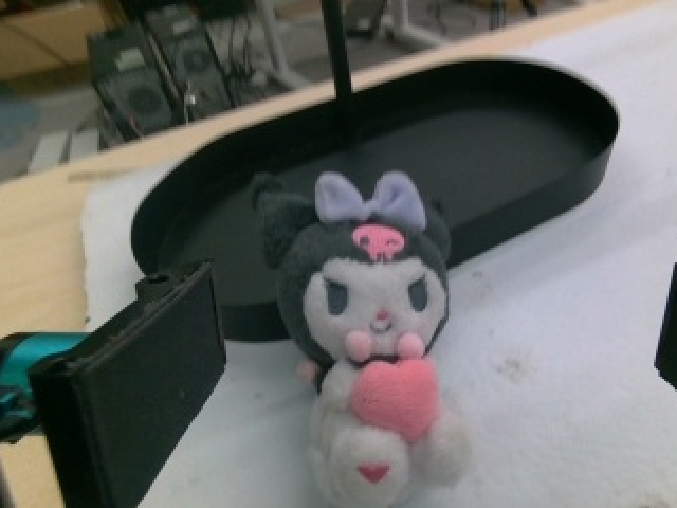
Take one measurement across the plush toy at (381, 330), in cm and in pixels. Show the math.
Physical size ~ 5.3 cm
Edges: (298, 346), (445, 318)
Size in pixels = sqrt((445 - 298)**2 + (346 - 318)**2) = 150 px
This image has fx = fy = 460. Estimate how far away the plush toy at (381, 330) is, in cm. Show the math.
Depth = focal length * physical size / size in pixels = 460 * 5.3 / 150 = 16.3 cm
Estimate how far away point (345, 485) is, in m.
0.131
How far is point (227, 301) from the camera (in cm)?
23.3
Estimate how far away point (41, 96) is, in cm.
195.7
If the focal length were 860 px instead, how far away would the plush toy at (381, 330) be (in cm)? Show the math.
Depth = focal length * physical size / size in pixels = 860 * 5.3 / 150 = 30.4 cm
